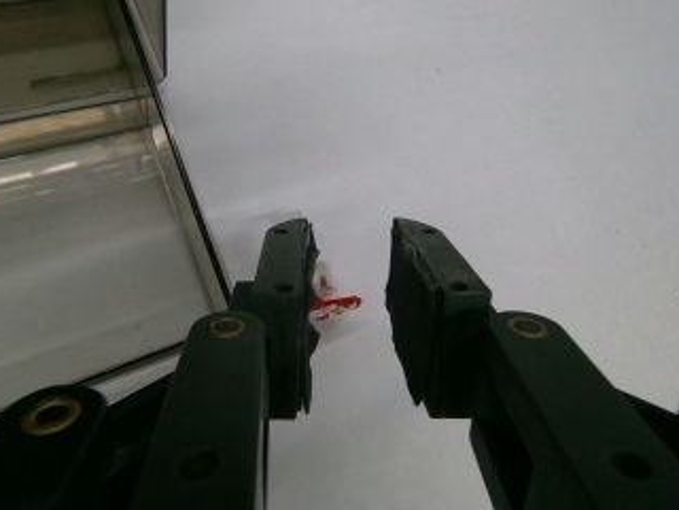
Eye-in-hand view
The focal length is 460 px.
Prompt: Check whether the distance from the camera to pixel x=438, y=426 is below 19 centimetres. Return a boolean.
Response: true

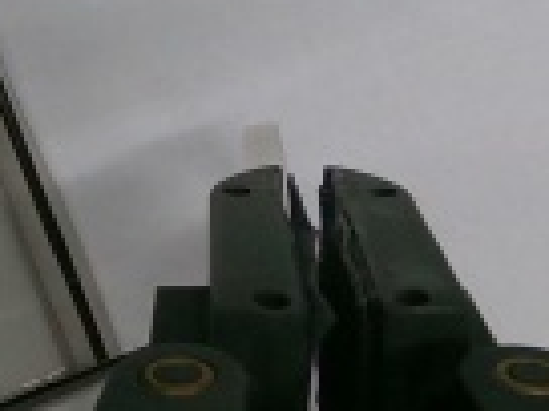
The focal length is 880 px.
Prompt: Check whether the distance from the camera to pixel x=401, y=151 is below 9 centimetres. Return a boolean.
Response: false

